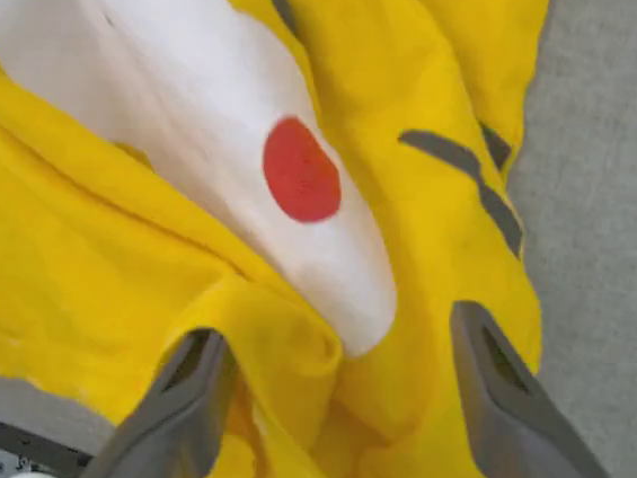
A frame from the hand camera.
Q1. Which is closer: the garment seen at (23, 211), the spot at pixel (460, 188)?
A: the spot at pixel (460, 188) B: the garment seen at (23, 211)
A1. A

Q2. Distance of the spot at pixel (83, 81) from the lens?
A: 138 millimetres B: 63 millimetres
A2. A

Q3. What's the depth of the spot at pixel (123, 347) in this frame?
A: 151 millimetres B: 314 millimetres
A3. A

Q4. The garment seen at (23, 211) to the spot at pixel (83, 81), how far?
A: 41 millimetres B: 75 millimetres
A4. A

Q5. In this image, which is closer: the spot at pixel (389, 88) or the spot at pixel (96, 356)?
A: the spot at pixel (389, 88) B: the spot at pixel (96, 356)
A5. A

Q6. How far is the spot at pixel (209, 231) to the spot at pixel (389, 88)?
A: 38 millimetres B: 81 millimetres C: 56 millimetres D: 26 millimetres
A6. C

